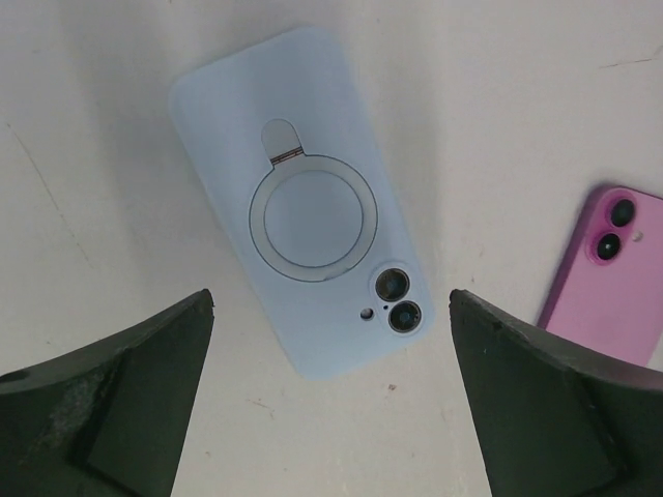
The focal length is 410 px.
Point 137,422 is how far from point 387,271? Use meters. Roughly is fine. approximately 0.13 meters
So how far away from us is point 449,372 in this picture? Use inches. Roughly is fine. approximately 9 inches
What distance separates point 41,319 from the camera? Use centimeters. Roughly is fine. approximately 18 centimeters
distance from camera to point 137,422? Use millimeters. approximately 93 millimeters
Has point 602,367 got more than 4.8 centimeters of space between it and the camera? yes
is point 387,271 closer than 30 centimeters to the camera yes
